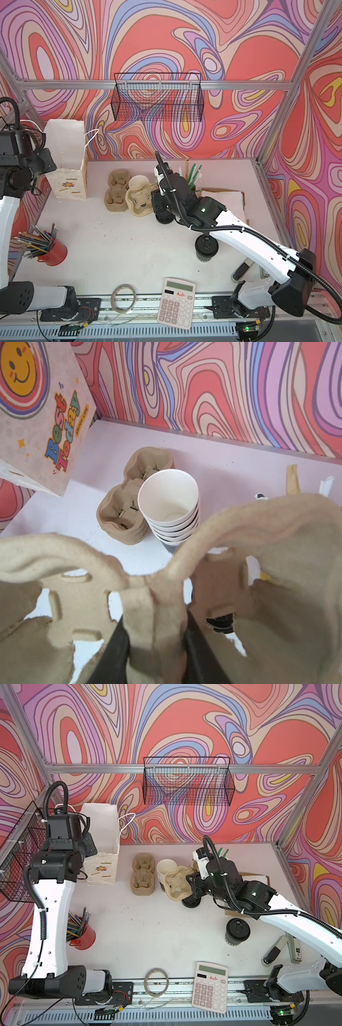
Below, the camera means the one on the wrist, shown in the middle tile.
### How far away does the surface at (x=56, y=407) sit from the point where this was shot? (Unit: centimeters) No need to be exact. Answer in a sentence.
The depth of the surface at (x=56, y=407) is 29 cm.

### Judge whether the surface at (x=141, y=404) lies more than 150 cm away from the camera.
No.

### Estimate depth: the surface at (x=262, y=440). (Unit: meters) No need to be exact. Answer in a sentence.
The surface at (x=262, y=440) sits 0.55 m from the camera.

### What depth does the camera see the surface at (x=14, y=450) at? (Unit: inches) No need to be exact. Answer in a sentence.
Along the camera's viewing axis, the surface at (x=14, y=450) is 9 in out.

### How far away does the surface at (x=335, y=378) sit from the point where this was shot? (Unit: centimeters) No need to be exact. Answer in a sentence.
The z-distance from the camera to the surface at (x=335, y=378) is 40 cm.

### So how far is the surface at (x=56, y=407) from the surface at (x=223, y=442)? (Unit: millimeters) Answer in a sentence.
From the surface at (x=56, y=407) to the surface at (x=223, y=442) it is 446 mm.

